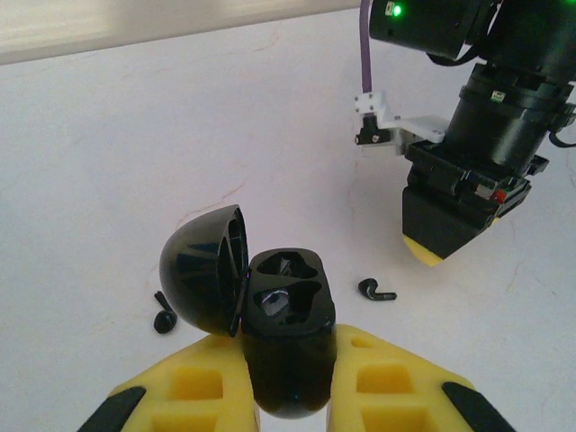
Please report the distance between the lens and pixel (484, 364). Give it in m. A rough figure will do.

approximately 0.26 metres

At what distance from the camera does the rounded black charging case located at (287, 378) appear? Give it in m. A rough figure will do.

approximately 0.07 metres

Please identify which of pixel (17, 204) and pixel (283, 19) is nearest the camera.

pixel (17, 204)

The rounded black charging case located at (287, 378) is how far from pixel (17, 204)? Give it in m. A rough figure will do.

approximately 0.33 metres

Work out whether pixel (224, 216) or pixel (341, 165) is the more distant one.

pixel (341, 165)

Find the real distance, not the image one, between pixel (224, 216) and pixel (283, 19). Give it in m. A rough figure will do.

approximately 0.60 metres

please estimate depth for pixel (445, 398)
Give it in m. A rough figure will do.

approximately 0.06 metres

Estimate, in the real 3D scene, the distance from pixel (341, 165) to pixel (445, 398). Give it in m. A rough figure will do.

approximately 0.33 metres

